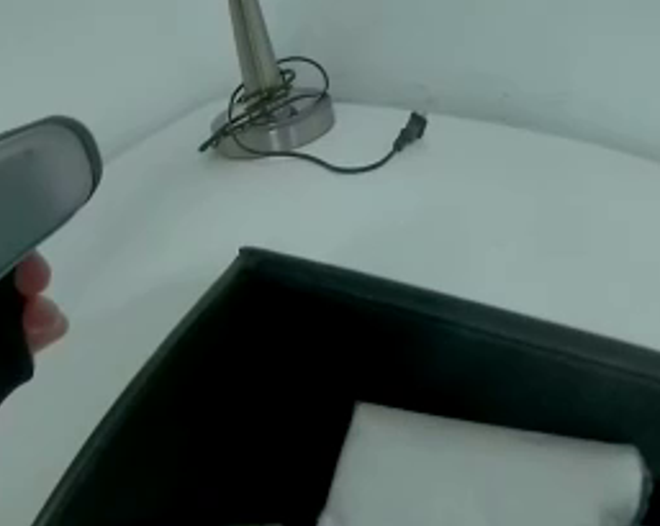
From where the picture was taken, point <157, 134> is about 64.1 centimeters away.
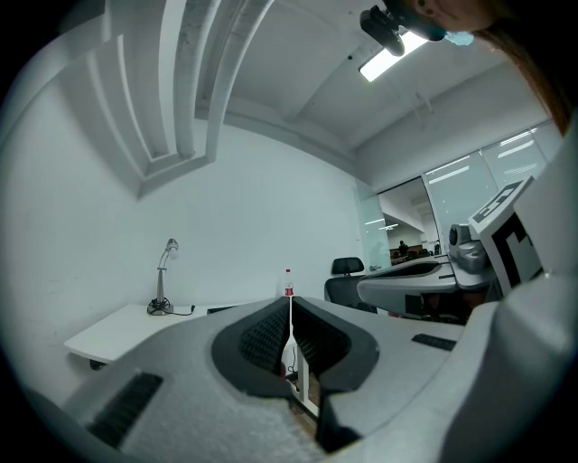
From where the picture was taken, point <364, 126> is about 213.6 centimeters away.
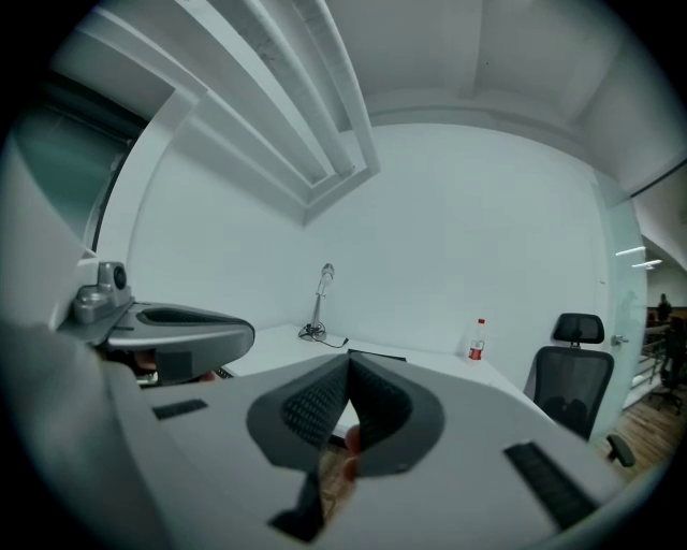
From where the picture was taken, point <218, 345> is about 8.8 centimeters away.
